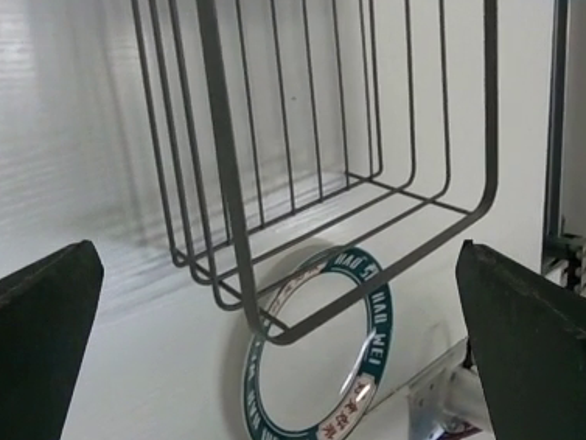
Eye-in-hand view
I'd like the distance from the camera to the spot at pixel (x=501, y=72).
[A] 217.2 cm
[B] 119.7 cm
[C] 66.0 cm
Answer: [C] 66.0 cm
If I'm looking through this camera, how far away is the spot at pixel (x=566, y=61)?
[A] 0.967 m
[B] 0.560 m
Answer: [A] 0.967 m
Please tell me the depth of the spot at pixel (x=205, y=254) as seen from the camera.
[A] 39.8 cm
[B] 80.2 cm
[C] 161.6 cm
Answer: [A] 39.8 cm
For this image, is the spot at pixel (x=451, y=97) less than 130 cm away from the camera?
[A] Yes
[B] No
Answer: [A] Yes
